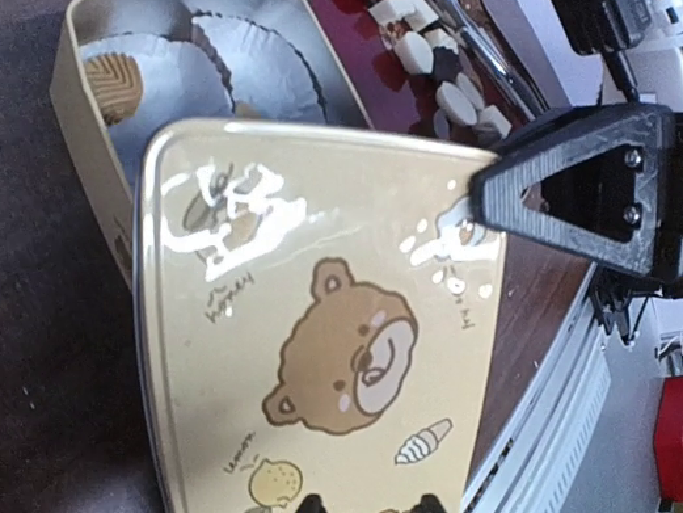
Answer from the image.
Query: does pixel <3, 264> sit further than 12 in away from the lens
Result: No
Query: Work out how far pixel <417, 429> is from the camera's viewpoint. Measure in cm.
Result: 14.0 cm
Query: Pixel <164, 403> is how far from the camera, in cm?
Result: 10.3 cm
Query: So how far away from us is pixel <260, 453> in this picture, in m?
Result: 0.117 m
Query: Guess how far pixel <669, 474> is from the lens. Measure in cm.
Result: 53.8 cm
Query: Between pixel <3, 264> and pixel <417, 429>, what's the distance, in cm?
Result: 16.2 cm
